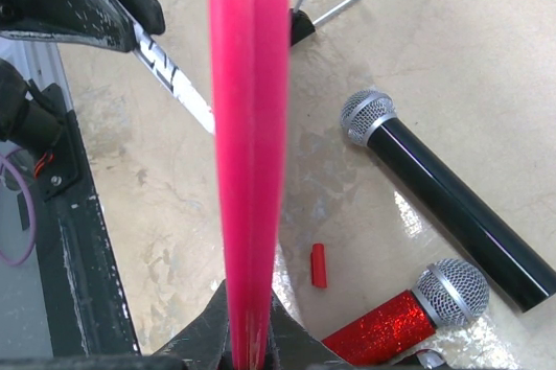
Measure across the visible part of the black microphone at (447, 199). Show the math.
True size ~ 22.2 cm
Edges: (350, 98), (544, 300)
Size in pixels = sqrt((544 - 350)**2 + (300 - 98)**2) = 280 px
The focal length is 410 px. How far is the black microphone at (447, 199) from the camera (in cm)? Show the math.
Depth = focal length * true size / size in pixels = 410 * 22.2 / 280 = 32.5 cm
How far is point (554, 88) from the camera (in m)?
0.34
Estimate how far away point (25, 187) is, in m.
0.59
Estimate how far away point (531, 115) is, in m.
0.35
